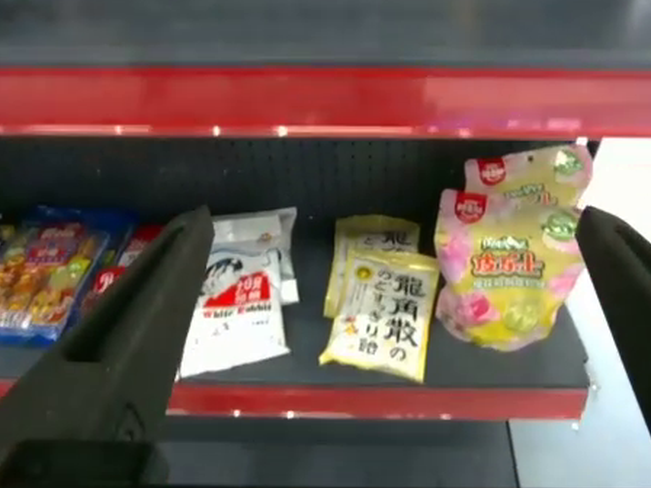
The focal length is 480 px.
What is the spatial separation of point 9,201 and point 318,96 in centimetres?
73.7

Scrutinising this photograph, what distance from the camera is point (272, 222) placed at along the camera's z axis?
2.345 ft

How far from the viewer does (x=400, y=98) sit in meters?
0.28

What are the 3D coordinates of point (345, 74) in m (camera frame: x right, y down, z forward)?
(0.012, -0.098, 0.278)

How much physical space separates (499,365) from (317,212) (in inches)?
14.51

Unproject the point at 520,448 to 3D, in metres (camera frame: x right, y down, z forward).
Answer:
(0.429, 0.448, 1.022)

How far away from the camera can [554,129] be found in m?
0.28

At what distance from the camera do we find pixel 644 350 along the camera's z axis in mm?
90

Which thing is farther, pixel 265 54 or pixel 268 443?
pixel 268 443

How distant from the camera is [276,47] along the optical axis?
29.9 centimetres

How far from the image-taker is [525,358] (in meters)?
0.60

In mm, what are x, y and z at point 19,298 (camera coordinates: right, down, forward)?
(-418, 75, 685)

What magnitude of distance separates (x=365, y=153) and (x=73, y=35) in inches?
17.69

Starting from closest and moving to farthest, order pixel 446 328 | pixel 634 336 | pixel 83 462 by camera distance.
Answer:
pixel 83 462 < pixel 634 336 < pixel 446 328

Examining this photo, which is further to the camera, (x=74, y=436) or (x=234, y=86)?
(x=234, y=86)

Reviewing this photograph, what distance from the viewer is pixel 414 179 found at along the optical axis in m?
0.74

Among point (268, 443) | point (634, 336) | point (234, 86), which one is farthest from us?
point (268, 443)

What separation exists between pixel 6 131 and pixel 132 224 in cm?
50.2

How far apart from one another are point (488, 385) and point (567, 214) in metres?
0.23

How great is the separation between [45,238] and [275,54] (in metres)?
0.62

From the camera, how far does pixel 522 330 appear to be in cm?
58.8

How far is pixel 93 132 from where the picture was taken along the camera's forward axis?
0.31 meters

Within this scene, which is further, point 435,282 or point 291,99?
point 435,282
